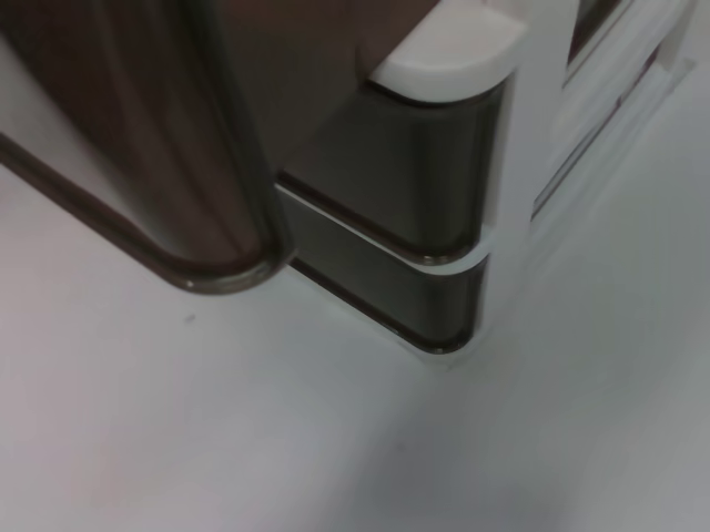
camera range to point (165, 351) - 13 inches.
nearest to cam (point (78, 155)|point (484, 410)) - Point (78, 155).
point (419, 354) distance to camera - 13 inches.
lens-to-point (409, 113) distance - 7 inches.
